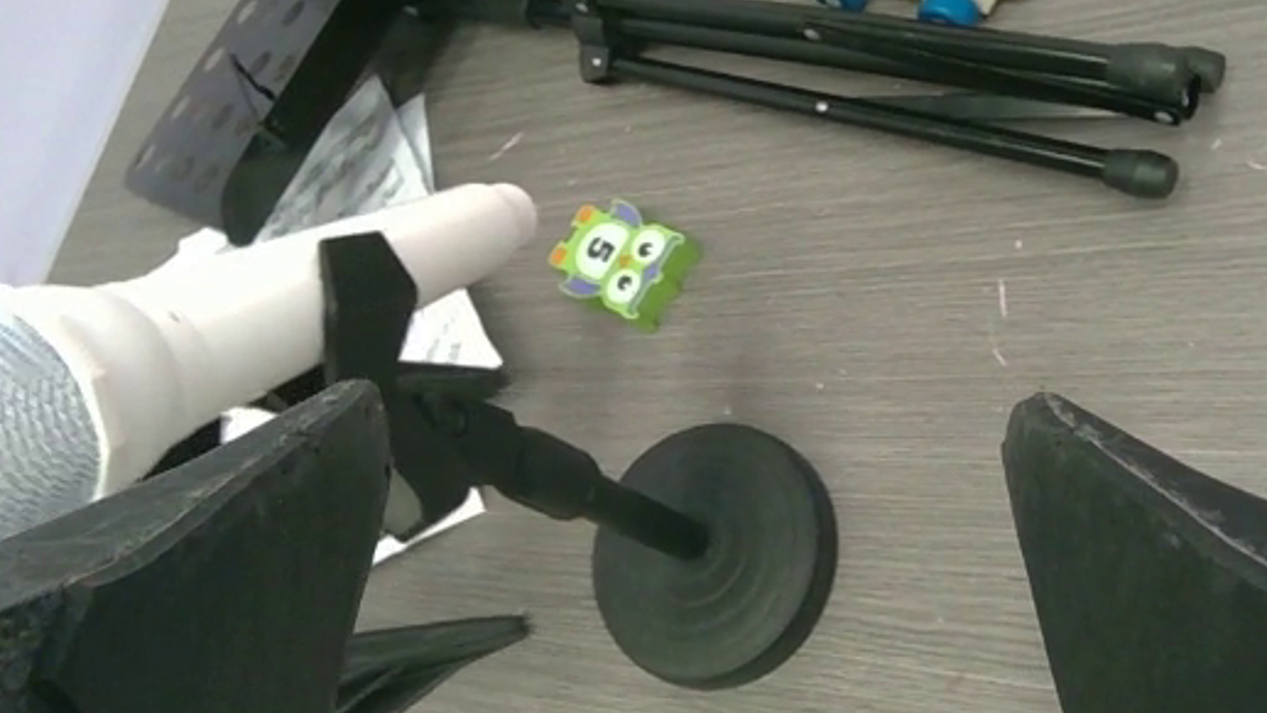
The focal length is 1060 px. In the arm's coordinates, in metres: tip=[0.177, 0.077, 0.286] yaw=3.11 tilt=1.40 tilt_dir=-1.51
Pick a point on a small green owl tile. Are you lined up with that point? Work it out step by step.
Small green owl tile: at (623, 260)
Where the gripper would land, going straight down: (1066, 685)
Offset right in the picture ~ -0.175 m
Offset up in the picture ~ 0.205 m
Picture right, in the arm's axes = (cos(yaw), sin(yaw)) = (cos(3.11), sin(3.11)) = (-1.000, 0.032)
Picture up, in the arm's axes = (-sin(yaw), cos(yaw)) = (-0.032, -1.000)
Move = offset right * picture right + offset up * picture up = -0.175 * (-1.000, 0.032) + 0.205 * (-0.032, -1.000) = (0.168, -0.211) m
Goal = tip + move = (0.177, 0.077) + (0.168, -0.211) = (0.345, -0.134) m
Length of the move = sqrt(0.168**2 + (-0.211)**2) = 0.270 m
Lined up (within 0.02 m)? 0.270 >= 0.02, so no
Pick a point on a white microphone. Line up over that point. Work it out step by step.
White microphone: at (3, 407)
Where the gripper would land, going straight down: (1066, 685)
Offset right in the picture ~ -0.110 m
Offset up in the picture ~ 0.010 m
Picture right, in the arm's axes = (cos(yaw), sin(yaw)) = (cos(3.11), sin(3.11)) = (-1.000, 0.032)
Picture up, in the arm's axes = (-sin(yaw), cos(yaw)) = (-0.032, -1.000)
Move = offset right * picture right + offset up * picture up = -0.110 * (-1.000, 0.032) + 0.010 * (-0.032, -1.000) = (0.110, -0.014) m
Goal = tip + move = (0.177, 0.077) + (0.110, -0.014) = (0.287, 0.063) m
Length of the move = sqrt(0.110**2 + (-0.014)**2) = 0.111 m
Lined up before moving (within 0.02 m)? 0.111 >= 0.02, so no
